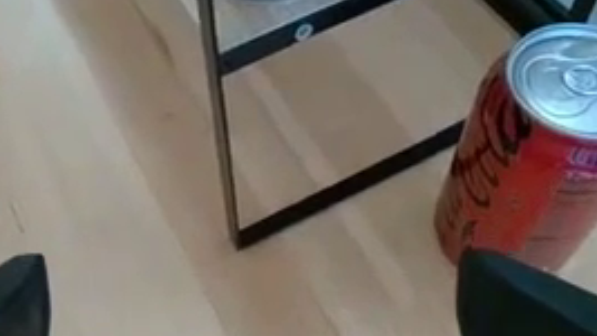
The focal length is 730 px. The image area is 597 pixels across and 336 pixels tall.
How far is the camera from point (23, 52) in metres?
0.451

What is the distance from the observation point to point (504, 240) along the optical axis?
339 mm

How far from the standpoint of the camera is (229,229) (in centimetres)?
37.4

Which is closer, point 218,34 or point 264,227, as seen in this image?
point 218,34

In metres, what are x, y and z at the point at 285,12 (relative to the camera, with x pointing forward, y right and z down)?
(0.267, -0.006, -0.057)

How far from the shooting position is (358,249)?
0.381 metres

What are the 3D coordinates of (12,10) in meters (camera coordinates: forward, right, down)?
(0.473, -0.196, -0.108)

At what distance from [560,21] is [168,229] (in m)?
0.257

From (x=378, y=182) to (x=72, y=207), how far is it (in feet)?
0.552

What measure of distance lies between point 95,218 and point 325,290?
0.424ft

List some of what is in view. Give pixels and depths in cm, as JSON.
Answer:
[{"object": "red cola can", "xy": [555, 142], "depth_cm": 28.3}]

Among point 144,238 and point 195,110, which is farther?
point 195,110

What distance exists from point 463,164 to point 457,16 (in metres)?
0.172

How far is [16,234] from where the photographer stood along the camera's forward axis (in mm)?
378

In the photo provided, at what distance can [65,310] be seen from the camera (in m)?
0.355

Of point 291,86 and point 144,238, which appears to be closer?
point 144,238

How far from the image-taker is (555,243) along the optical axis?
1.098ft

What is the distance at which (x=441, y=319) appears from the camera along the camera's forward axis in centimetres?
36.2
